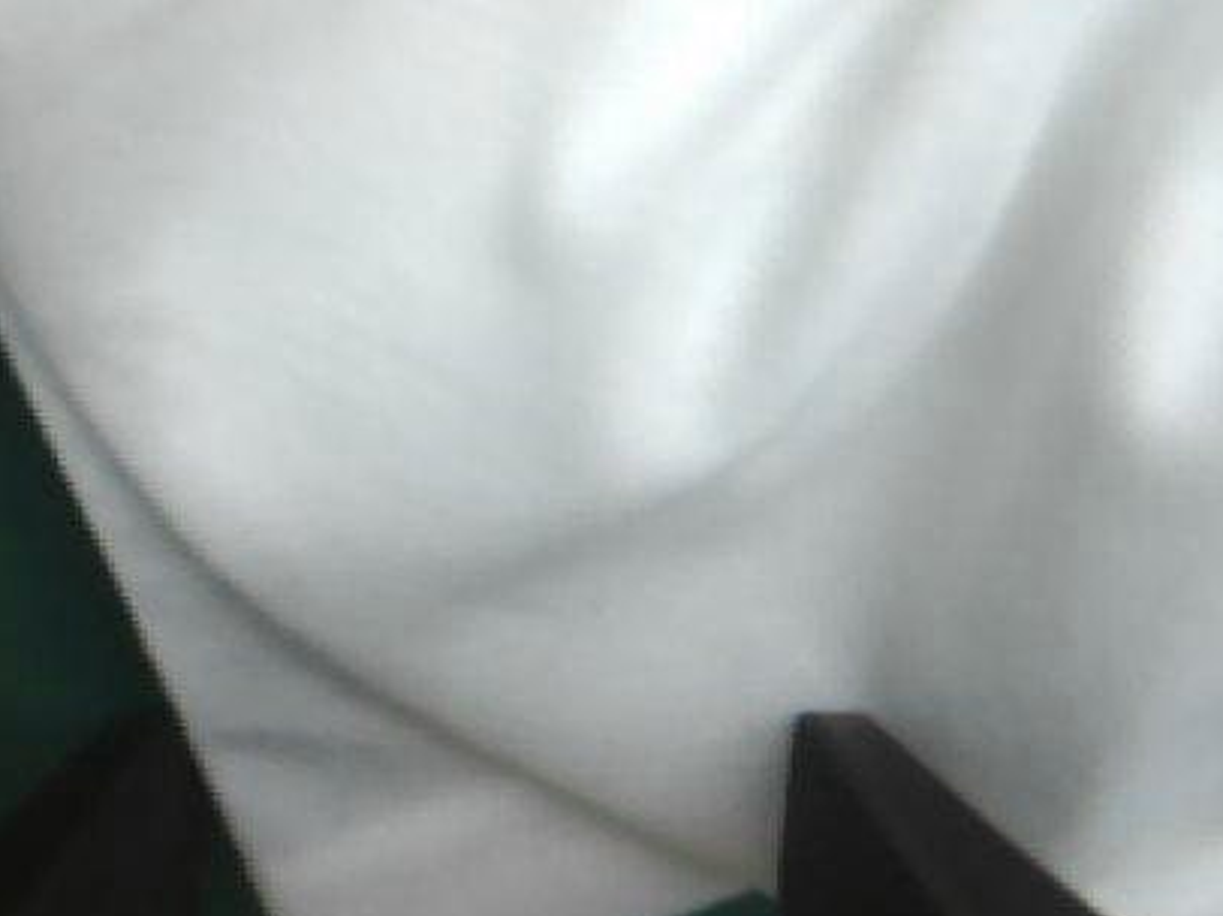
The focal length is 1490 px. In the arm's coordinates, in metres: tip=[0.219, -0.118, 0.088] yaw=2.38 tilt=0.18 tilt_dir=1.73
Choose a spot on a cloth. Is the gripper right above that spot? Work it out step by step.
Cloth: pixel (637, 269)
Spot straight below the gripper: (496, 776)
Error right in the picture ≈ 0.011 m
Error up in the picture ≈ 0.045 m
Picture right, in the arm's axes = (cos(yaw), sin(yaw)) = (cos(2.38), sin(2.38)) = (-0.724, 0.690)
Picture up, in the arm's axes = (-sin(yaw), cos(yaw)) = (-0.690, -0.724)
Move = error right · picture right + error up · picture up = 0.011 · (-0.724, 0.690) + 0.045 · (-0.690, -0.724) = (-0.039, -0.025) m
Goal = tip + move = (0.219, -0.118) + (-0.039, -0.025) = (0.180, -0.143) m
Length of the move = √((-0.039)² + (-0.025)²) = 0.046 m
Lined up (within 0.02 m)? 0.046 ≥ 0.02, so no
